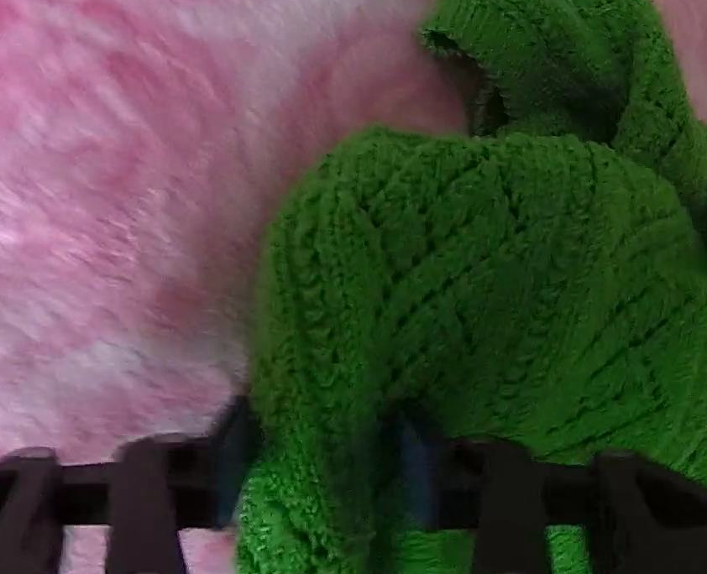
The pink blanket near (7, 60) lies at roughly 13.0 cm from the camera.
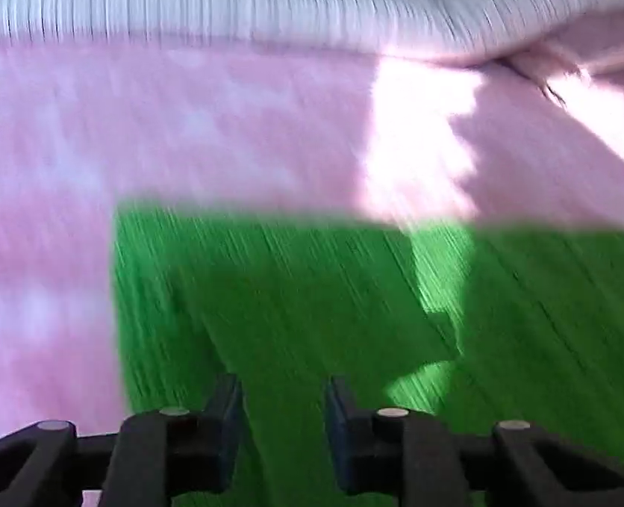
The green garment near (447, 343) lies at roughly 25.4 cm from the camera.
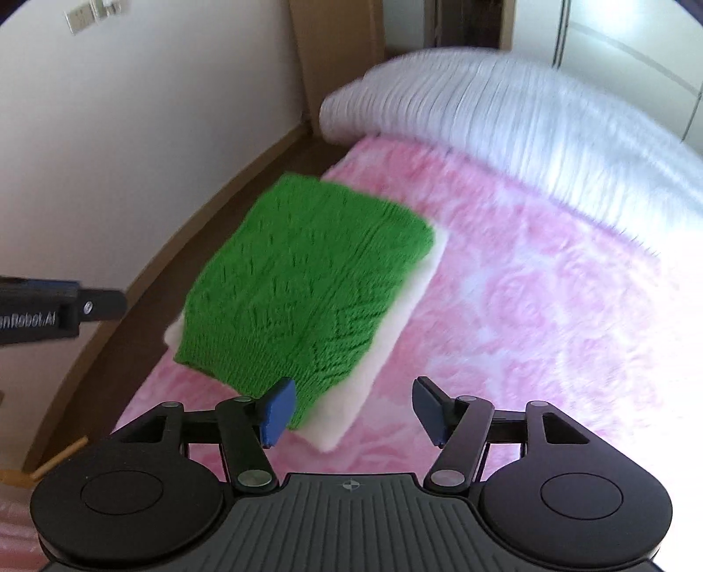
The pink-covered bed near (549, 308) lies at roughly 40.2 cm from the camera.
